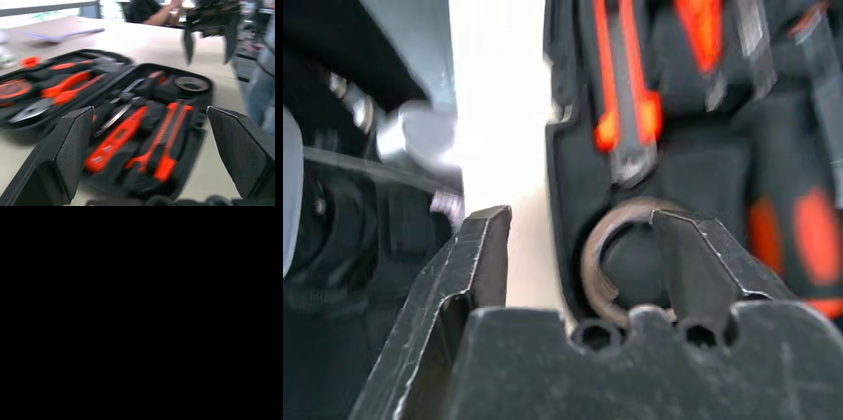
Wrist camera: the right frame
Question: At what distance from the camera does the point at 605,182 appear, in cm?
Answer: Roughly 16.0 cm.

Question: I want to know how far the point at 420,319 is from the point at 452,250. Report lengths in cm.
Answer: About 1.6 cm apart.

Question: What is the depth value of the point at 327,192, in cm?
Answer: The point at 327,192 sits about 27.4 cm away.

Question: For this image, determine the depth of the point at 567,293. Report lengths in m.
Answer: Roughly 0.149 m.

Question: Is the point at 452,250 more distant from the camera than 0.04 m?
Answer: yep

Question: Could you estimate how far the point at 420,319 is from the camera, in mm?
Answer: It's roughly 61 mm from the lens.

